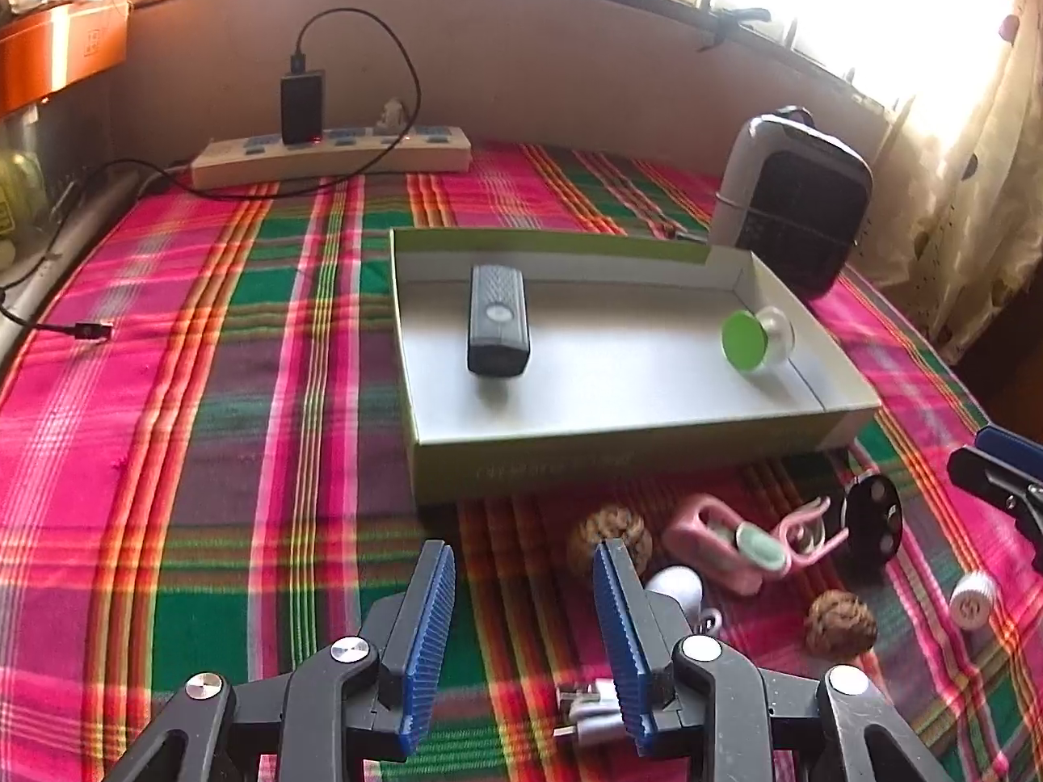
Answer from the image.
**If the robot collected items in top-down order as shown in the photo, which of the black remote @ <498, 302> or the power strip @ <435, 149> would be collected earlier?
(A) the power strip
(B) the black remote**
A

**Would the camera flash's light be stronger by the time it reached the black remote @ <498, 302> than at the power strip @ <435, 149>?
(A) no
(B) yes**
B

